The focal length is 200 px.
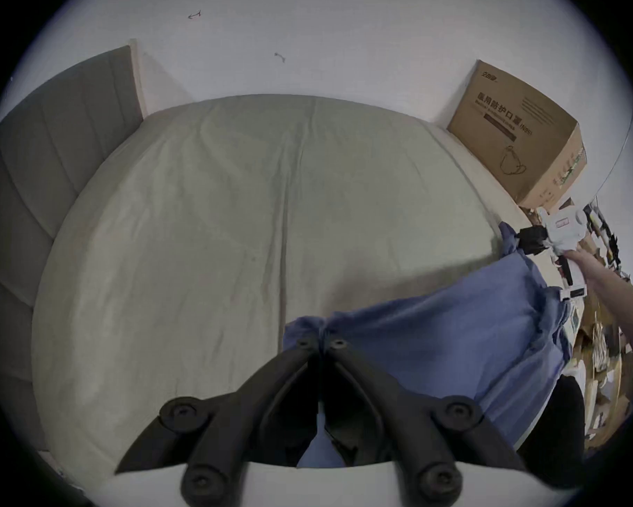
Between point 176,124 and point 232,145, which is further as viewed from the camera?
point 176,124

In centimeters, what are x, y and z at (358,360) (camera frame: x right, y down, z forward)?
(1.8, 4.5, 7.5)

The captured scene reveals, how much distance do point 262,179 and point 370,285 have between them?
0.761 ft

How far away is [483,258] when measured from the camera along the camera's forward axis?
0.291 meters

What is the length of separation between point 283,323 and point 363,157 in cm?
36.6

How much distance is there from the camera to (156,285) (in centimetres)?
18.5

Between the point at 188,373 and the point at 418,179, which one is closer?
the point at 188,373

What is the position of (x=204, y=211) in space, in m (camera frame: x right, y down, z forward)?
(-0.161, -0.060, 0.252)

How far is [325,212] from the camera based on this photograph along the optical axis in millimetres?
282

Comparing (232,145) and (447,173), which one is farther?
(447,173)

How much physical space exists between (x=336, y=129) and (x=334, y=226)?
34.5cm

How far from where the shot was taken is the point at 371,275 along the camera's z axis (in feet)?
0.775

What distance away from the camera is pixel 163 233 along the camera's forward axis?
22.3cm

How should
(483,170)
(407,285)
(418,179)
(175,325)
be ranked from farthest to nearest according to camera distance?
(483,170), (418,179), (407,285), (175,325)

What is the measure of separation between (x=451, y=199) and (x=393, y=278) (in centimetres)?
28.9

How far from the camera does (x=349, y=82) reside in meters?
0.617

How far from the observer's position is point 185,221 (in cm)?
23.9

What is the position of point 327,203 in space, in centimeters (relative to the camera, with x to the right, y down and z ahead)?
(1.7, -7.5, 29.1)

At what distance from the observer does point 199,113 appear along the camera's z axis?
0.466m

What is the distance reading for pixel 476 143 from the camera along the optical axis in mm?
660

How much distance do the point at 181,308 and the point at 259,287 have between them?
0.092m

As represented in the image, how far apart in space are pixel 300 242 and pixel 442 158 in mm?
573

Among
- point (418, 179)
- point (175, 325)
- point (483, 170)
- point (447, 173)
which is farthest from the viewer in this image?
point (483, 170)
